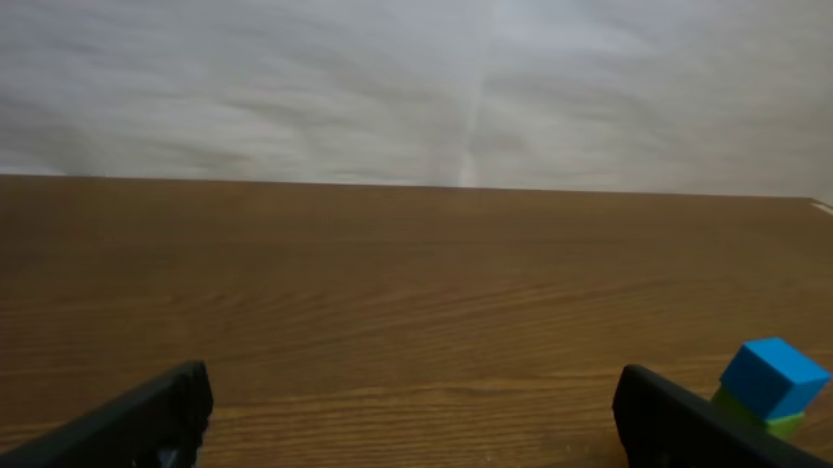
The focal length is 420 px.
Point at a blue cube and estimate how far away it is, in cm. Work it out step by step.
Position in the image: (775, 377)
Endpoints: (751, 409), (795, 350)
Span in the image = √((795 − 751)² + (409 − 350)²) = 74 px
Real span ≈ 3.7 cm
Depth = focal length × real span / span in the image = 420 × 3.7 / 74 = 21.0 cm
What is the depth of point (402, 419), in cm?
29.6
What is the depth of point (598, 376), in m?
0.35
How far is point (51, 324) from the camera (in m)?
0.33
